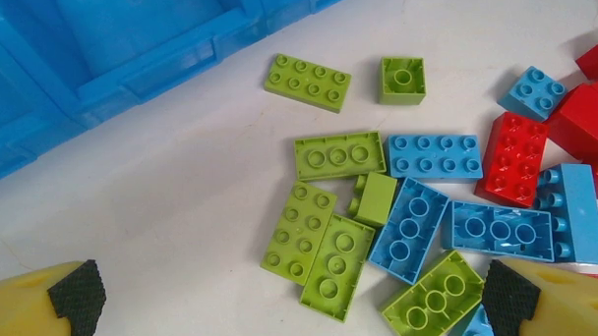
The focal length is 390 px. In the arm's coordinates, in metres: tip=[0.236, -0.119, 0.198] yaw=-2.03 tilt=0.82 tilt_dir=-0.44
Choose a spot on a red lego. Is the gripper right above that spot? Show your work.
Red lego: pixel (511, 163)
Going straight down, the gripper lands at: (297, 283)
Gap right in the image ≈ 0.151 m
Gap up in the image ≈ 0.074 m
Image right, in the arm's axes = (cos(yaw), sin(yaw)) = (cos(-2.03), sin(-2.03)) = (-0.443, -0.896)
Image up, in the arm's axes = (-sin(yaw), cos(yaw)) = (0.896, -0.443)
Move = gap right × image right + gap up × image up = 0.151 × (-0.443, -0.896) + 0.074 × (0.896, -0.443) = (-0.001, -0.168) m
Target = tip + move = (0.236, -0.119) + (-0.001, -0.168) = (0.235, -0.287) m
Length of the move = √((-0.001)² + (-0.168)²) = 0.168 m
Lined up (within 0.02 m)? 0.168 ≥ 0.02, so no
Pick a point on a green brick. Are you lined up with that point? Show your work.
Green brick: pixel (345, 245)
Going straight down, the gripper lands at: (297, 283)
Gap right in the image ≈ 0.034 m
Gap up in the image ≈ 0.024 m
Image right, in the arm's axes = (cos(yaw), sin(yaw)) = (cos(-2.03), sin(-2.03)) = (-0.443, -0.896)
Image up, in the arm's axes = (-sin(yaw), cos(yaw)) = (0.896, -0.443)
Move = gap right × image right + gap up × image up = 0.034 × (-0.443, -0.896) + 0.024 × (0.896, -0.443) = (0.006, -0.041) m
Target = tip + move = (0.236, -0.119) + (0.006, -0.041) = (0.242, -0.160) m
Length of the move = √(0.006² + (-0.041)²) = 0.041 m
Lined up (within 0.02 m)? 0.041 ≥ 0.02, so no
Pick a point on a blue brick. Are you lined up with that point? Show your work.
Blue brick: pixel (402, 244)
Going straight down, the gripper lands at: (297, 283)
Gap right in the image ≈ 0.070 m
Gap up in the image ≈ 0.023 m
Image right, in the arm's axes = (cos(yaw), sin(yaw)) = (cos(-2.03), sin(-2.03)) = (-0.443, -0.896)
Image up, in the arm's axes = (-sin(yaw), cos(yaw)) = (0.896, -0.443)
Move = gap right × image right + gap up × image up = 0.070 × (-0.443, -0.896) + 0.023 × (0.896, -0.443) = (-0.010, -0.073) m
Target = tip + move = (0.236, -0.119) + (-0.010, -0.073) = (0.226, -0.192) m
Length of the move = √((-0.010)² + (-0.073)²) = 0.074 m
Lined up (within 0.02 m)? 0.074 ≥ 0.02, so no
